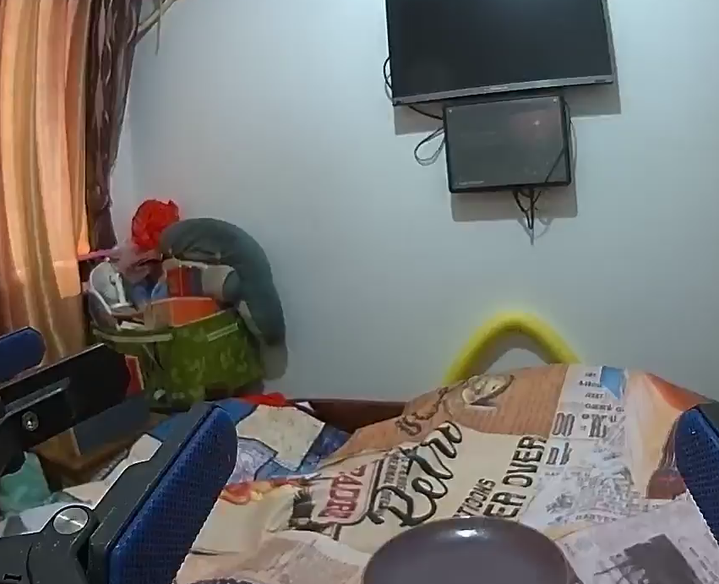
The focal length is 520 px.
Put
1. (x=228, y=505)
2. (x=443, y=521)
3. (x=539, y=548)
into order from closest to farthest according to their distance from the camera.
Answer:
(x=539, y=548), (x=443, y=521), (x=228, y=505)

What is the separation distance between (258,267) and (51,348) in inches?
34.48

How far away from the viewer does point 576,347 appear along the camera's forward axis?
1.627 meters

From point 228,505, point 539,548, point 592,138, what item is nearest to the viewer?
point 539,548

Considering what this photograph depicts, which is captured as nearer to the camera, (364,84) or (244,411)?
(244,411)

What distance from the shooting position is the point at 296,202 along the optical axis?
6.397ft

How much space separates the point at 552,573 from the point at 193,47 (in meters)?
2.300

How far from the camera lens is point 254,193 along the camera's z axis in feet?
6.626

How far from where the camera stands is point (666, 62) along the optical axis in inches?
52.59

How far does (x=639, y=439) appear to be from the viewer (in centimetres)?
66.7

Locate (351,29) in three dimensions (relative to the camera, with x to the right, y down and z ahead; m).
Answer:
(-0.061, -0.954, 1.750)

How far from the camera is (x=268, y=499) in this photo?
0.646m

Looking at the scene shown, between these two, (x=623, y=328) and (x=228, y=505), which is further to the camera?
(x=623, y=328)

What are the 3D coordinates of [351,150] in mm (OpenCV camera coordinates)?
(-35, -501, 1827)

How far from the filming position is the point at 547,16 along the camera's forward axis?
1.403m

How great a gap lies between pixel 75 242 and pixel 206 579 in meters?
1.835

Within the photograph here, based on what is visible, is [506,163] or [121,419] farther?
[506,163]

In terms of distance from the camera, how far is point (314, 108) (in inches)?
73.20

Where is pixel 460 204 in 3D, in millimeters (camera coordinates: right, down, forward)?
(334, -292, 1700)

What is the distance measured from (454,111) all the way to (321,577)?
1.441 metres

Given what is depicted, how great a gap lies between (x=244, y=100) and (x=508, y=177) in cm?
110.8

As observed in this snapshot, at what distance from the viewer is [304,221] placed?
1.948 m

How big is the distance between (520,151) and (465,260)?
0.415 meters
